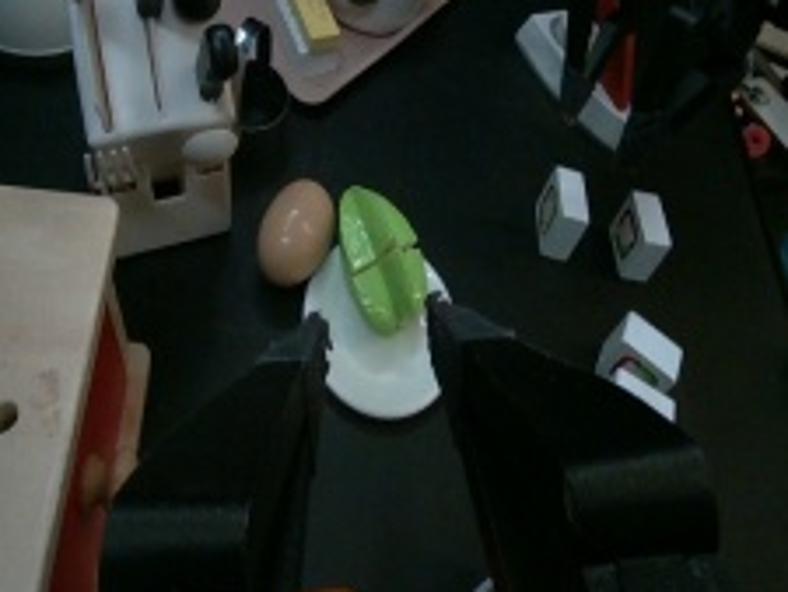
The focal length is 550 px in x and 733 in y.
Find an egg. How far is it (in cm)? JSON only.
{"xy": [295, 229], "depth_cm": 33.3}
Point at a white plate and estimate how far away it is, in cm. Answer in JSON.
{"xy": [379, 373], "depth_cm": 33.3}
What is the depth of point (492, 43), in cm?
51.4
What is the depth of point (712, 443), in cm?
36.3
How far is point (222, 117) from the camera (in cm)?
28.3
